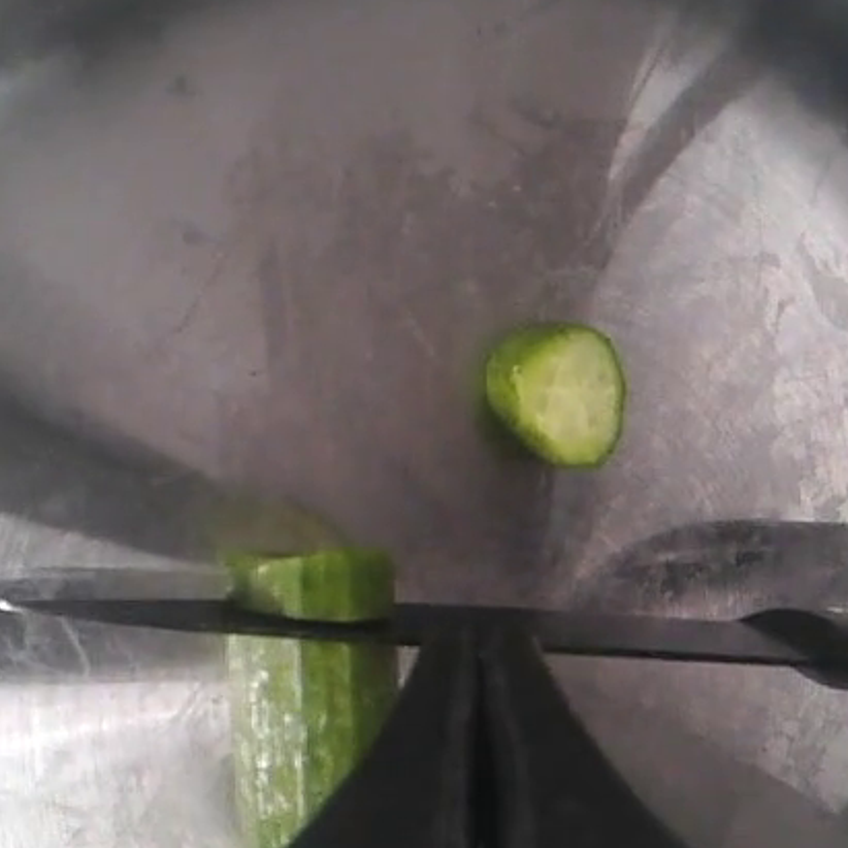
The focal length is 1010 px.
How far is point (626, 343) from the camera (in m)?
0.175
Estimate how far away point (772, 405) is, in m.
0.190
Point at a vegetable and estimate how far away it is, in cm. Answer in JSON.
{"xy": [556, 386], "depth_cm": 15.8}
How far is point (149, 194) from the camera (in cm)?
13.9
